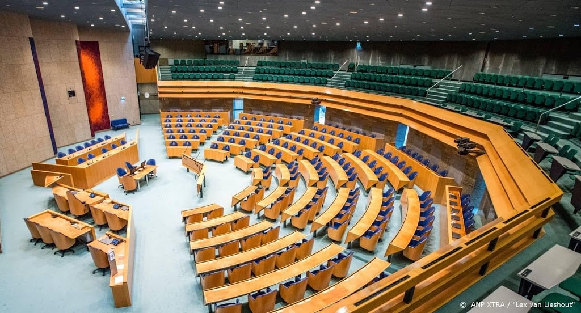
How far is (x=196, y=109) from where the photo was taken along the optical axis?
18375 mm

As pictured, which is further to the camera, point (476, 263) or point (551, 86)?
point (551, 86)

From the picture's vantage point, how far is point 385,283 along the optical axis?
2.77 metres

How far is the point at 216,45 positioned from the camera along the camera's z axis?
2159 cm

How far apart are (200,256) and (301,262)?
6.79ft

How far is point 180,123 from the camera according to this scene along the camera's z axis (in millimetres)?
15484

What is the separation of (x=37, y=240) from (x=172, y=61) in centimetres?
1651

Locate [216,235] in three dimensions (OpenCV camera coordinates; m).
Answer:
(-1.70, 1.81, 6.83)

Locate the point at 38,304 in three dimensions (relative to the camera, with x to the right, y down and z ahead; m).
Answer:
(-4.42, 2.60, 5.22)

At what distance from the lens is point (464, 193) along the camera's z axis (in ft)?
29.9

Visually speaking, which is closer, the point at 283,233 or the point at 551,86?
the point at 283,233

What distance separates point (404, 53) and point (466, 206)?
1300 centimetres

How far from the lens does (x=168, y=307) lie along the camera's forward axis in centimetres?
525

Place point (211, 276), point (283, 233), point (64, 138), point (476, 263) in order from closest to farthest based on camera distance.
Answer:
point (476, 263), point (211, 276), point (283, 233), point (64, 138)

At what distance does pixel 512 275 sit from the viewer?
351 centimetres

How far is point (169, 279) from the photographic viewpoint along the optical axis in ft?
19.3

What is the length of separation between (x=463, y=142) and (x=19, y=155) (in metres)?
14.8

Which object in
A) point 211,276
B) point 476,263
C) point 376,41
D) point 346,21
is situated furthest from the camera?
point 376,41

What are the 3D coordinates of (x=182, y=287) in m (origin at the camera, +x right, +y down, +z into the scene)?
(-2.06, 2.51, 5.70)

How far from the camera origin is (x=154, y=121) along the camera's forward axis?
18.7m

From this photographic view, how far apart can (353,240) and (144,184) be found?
7312mm

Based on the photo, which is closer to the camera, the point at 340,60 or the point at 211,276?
the point at 211,276

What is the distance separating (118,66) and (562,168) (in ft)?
61.1
